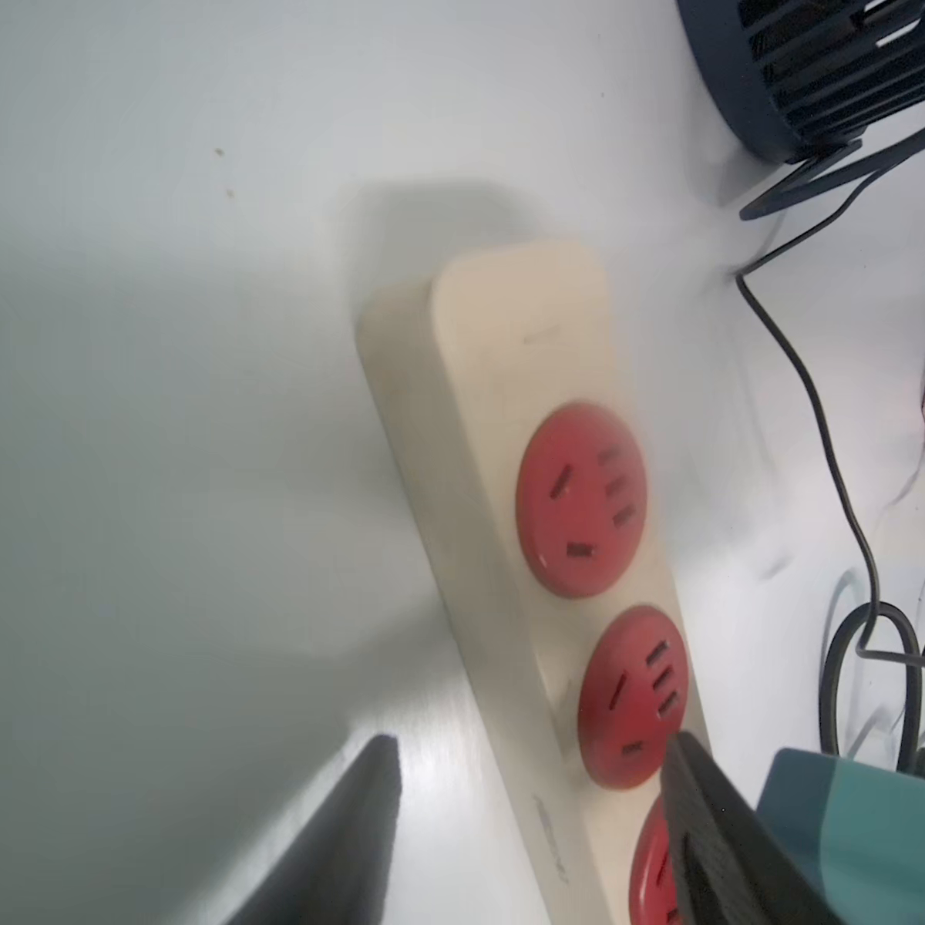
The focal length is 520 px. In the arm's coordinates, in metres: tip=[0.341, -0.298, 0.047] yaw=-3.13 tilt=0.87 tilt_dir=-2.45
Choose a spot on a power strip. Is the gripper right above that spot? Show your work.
Power strip: at (486, 348)
Where the gripper would land: (445, 703)
Offset right in the image ≈ -0.011 m (as if seen from straight overhead; perspective puts the point's pixel right of the landing spot)
Offset up in the image ≈ 0.068 m
Image right, in the arm's axes = (cos(yaw), sin(yaw)) = (cos(-3.13), sin(-3.13)) = (-1.000, -0.012)
Image up, in the arm's axes = (-sin(yaw), cos(yaw)) = (0.012, -1.000)
Move = offset right · image right + offset up · image up = -0.011 · (-1.000, -0.012) + 0.068 · (0.012, -1.000) = (0.012, -0.068) m
Goal = tip + move = (0.341, -0.298) + (0.012, -0.068) = (0.353, -0.366) m
Distance to move = √(0.012² + (-0.068)²) = 0.069 m
Lined up (within 0.02 m)? 0.069 ≥ 0.02, so no
